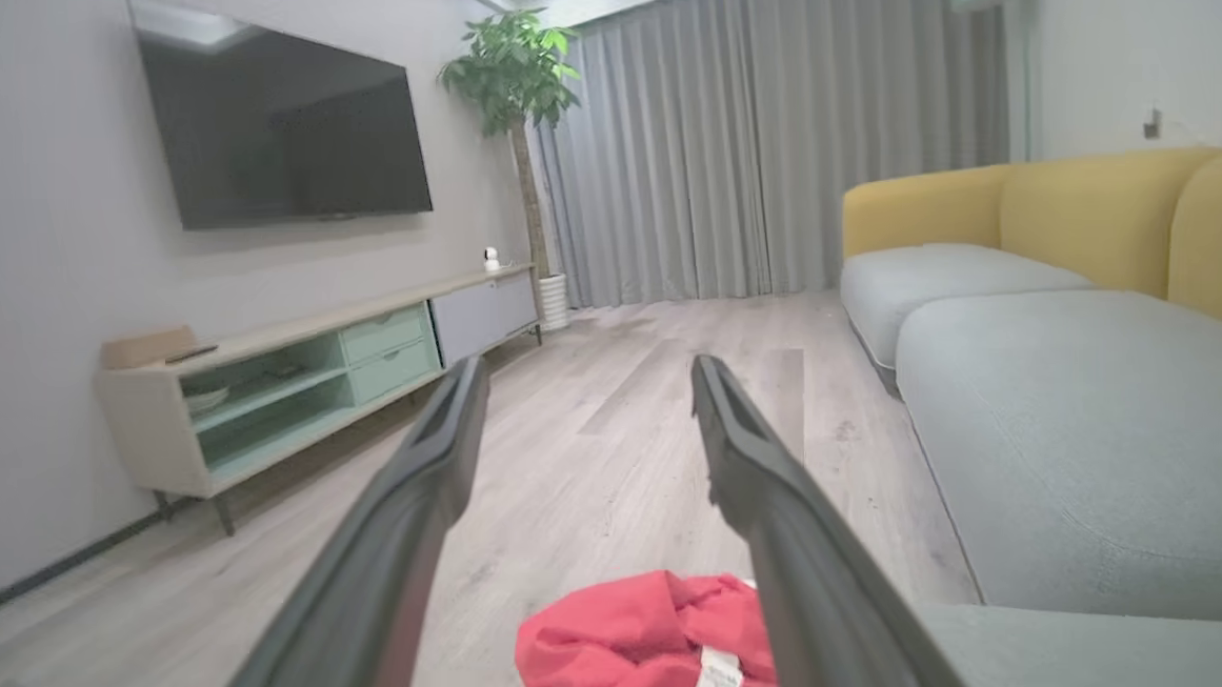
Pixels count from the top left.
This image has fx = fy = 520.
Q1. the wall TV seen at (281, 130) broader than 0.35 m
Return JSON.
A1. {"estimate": true}

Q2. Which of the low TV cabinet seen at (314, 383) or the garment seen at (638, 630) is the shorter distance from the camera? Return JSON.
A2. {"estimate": "garment"}

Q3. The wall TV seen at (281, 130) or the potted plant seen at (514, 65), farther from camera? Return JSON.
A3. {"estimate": "potted plant"}

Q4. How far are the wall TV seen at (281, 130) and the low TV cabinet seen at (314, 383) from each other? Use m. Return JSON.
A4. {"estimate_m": 0.97}

